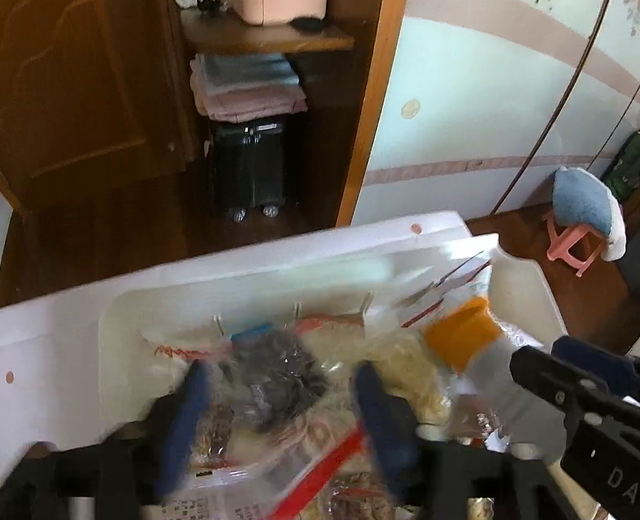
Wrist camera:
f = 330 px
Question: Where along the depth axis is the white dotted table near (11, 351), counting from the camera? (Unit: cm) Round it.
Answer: 21 cm.

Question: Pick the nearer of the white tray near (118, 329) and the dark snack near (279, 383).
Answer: The white tray.

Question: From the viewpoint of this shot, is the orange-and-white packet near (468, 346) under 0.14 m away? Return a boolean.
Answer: False

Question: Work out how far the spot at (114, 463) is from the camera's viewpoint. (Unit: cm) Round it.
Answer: 5 cm.

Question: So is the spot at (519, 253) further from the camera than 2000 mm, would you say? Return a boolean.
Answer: False

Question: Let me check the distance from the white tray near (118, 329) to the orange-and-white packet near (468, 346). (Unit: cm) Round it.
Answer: 21 cm.

